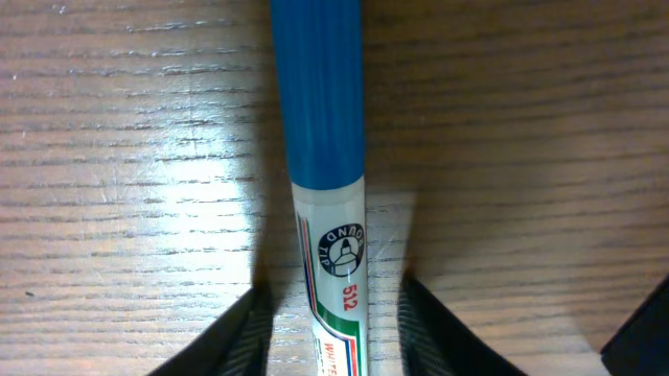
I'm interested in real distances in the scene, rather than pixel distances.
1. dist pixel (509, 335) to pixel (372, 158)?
7.6 centimetres
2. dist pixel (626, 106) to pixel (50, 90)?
11.9 centimetres
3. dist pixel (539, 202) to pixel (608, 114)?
2.3 centimetres
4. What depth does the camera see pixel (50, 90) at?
6.9 centimetres
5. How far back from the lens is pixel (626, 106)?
7.0 centimetres
